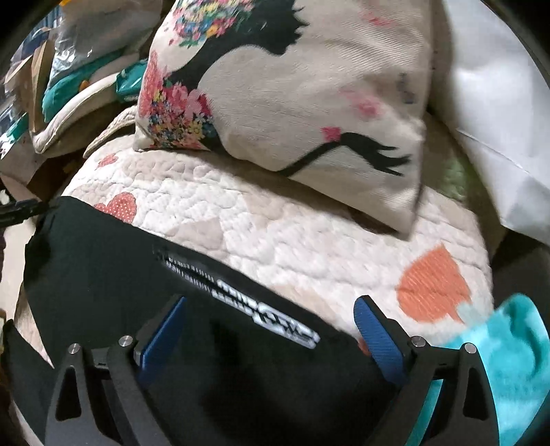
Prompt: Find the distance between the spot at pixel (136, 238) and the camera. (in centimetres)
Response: About 17.1 cm from the camera.

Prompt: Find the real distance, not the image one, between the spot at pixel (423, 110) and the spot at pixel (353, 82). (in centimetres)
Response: Somewhere around 9.3 cm.

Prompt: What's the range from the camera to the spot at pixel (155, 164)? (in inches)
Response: Maybe 9.0 in.

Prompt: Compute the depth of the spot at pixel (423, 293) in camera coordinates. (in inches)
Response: 6.0 in from the camera.

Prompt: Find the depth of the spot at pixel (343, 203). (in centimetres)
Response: Roughly 20.1 cm from the viewpoint.

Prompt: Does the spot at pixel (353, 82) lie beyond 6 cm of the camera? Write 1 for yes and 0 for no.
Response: 1

